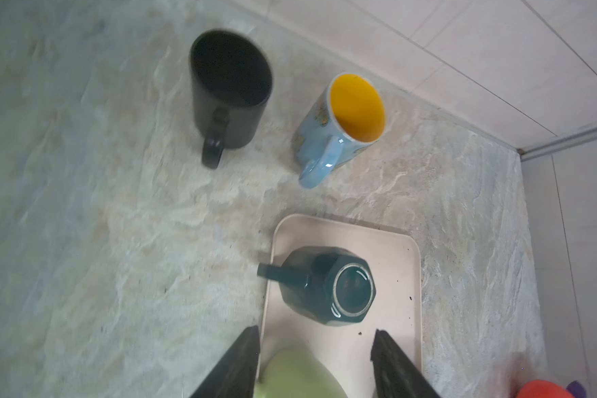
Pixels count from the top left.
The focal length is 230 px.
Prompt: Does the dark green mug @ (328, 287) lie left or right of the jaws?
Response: right

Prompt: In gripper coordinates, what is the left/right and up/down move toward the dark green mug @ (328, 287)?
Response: right: 14mm / down: 71mm

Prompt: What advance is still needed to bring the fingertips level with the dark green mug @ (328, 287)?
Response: 99mm

